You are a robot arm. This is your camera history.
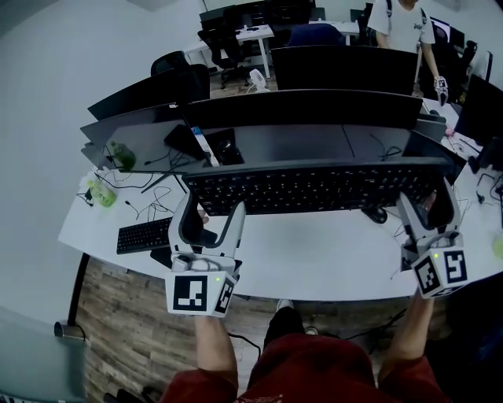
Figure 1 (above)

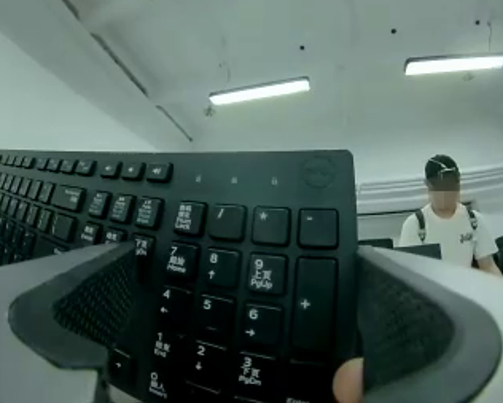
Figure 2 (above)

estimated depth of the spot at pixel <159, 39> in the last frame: 2.42 m
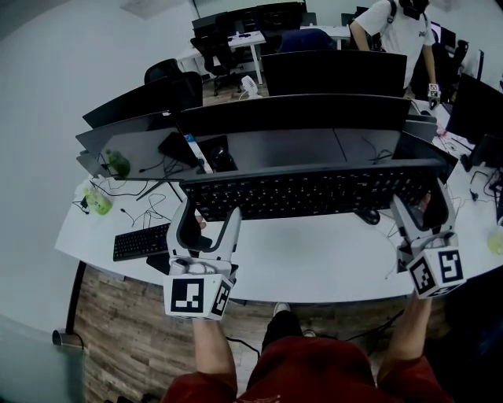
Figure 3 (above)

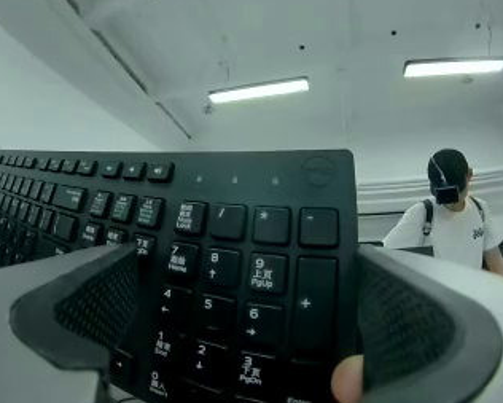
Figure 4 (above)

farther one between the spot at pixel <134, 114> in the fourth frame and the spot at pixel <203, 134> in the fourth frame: the spot at pixel <203, 134> in the fourth frame
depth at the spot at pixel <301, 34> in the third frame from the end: 2.25 m
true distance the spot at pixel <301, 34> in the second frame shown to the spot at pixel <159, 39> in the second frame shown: 1.79 m
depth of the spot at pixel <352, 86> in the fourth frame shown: 2.86 m
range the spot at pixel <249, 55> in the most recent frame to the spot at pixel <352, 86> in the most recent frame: 1.47 m
